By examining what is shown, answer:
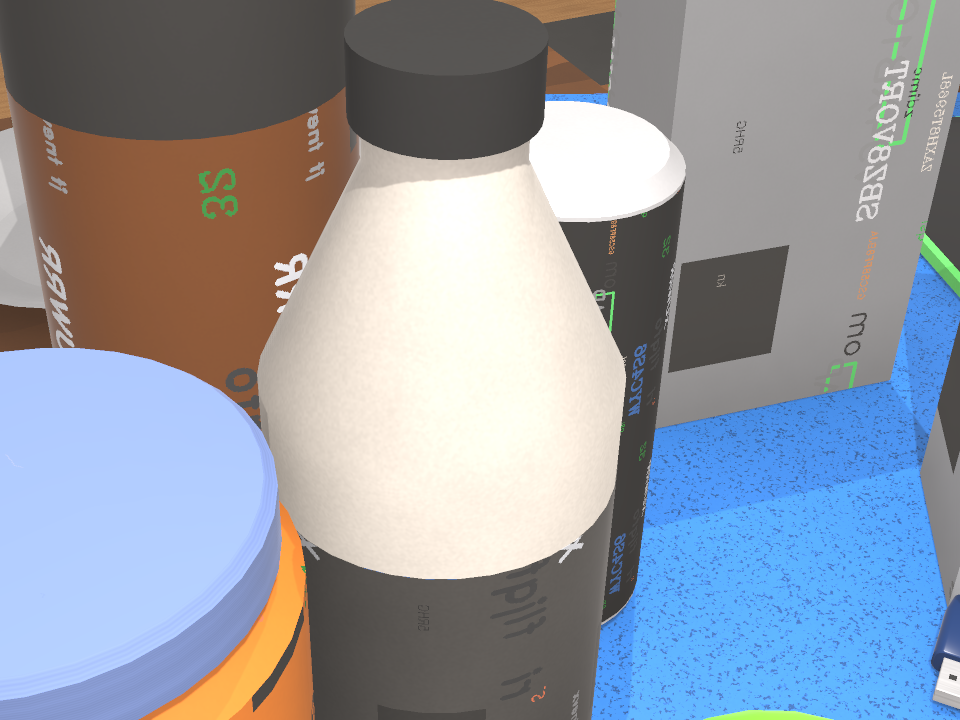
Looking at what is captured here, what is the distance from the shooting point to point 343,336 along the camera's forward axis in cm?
22.2

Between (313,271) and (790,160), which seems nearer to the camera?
(313,271)

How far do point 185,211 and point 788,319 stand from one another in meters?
0.220

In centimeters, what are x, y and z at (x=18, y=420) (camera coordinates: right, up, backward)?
(-7.2, -0.9, -22.5)

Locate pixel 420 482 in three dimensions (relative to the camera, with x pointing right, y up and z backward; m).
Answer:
(-0.009, -0.019, -0.221)

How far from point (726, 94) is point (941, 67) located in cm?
6.9

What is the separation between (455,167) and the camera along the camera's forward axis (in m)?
0.210

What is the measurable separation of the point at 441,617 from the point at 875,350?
0.900 ft

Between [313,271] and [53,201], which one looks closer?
[313,271]

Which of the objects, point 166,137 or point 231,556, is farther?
point 166,137

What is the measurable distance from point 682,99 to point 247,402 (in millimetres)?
148

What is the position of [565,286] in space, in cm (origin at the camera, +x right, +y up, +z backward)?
(1.3, 1.2, -22.7)

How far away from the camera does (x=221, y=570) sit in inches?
7.85

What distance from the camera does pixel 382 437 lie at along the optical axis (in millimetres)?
221

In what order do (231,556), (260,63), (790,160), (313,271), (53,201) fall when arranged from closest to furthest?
1. (231,556)
2. (313,271)
3. (260,63)
4. (53,201)
5. (790,160)

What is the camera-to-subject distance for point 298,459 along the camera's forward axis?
0.230m

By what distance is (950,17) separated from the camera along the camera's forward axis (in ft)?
1.331

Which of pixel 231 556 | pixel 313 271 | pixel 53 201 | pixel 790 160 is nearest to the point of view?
pixel 231 556

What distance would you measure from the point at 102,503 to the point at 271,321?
0.372ft

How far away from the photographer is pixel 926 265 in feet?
1.786

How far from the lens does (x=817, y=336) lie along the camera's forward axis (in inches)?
18.07

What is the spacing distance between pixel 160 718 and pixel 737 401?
0.970ft

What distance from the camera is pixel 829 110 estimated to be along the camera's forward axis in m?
0.410
